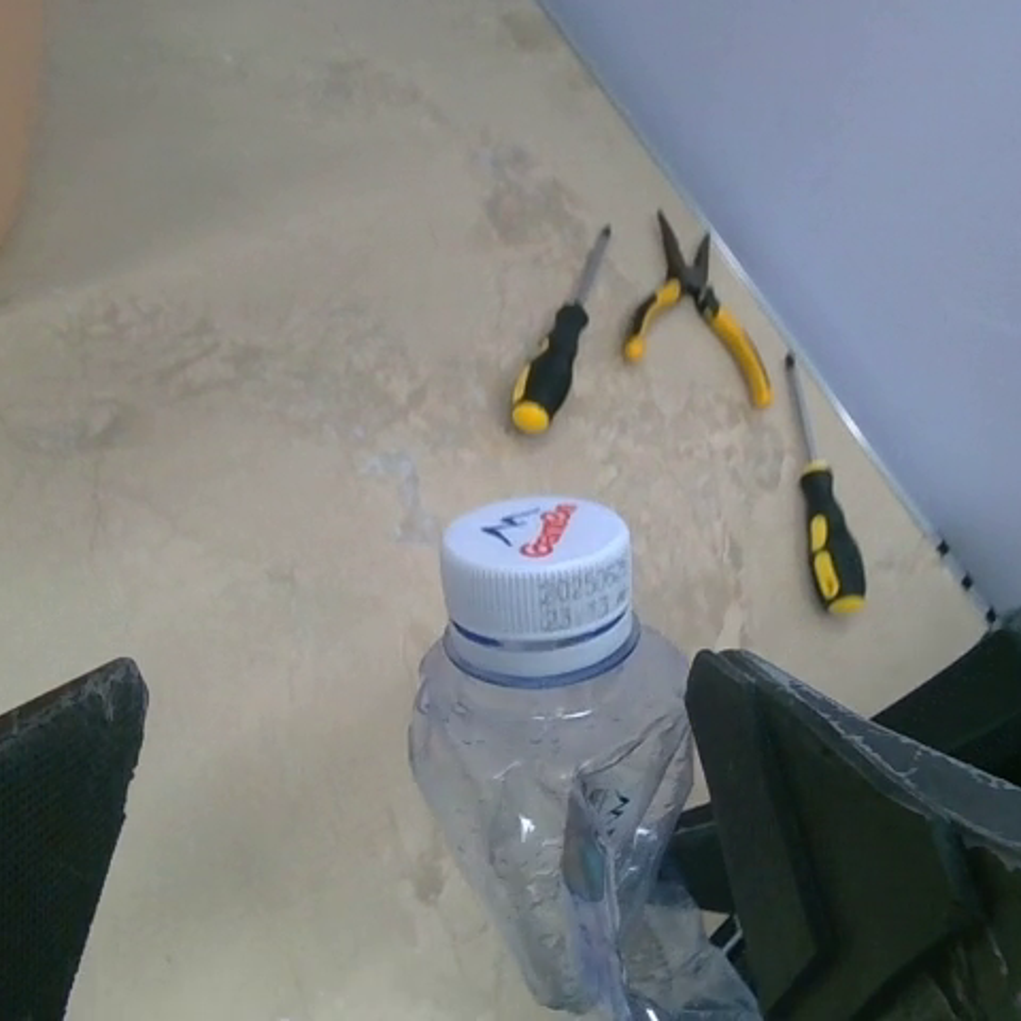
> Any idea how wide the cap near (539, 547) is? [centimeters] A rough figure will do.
3 centimeters
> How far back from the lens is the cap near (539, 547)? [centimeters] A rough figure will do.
15 centimeters
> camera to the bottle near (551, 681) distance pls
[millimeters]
156 millimeters
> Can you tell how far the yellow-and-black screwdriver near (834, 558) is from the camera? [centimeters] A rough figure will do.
56 centimeters
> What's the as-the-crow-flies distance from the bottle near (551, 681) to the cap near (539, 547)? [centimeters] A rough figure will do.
2 centimeters
